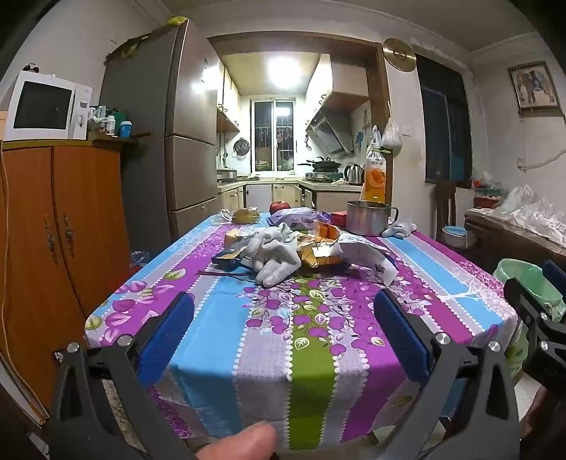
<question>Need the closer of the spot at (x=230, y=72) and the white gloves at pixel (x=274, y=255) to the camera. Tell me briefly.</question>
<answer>That's the white gloves at pixel (x=274, y=255).</answer>
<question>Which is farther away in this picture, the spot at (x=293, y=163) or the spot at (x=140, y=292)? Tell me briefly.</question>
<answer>The spot at (x=293, y=163), I'd say.</answer>
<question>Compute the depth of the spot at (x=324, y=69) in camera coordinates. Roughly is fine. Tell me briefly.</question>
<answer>The depth is 173 cm.</answer>
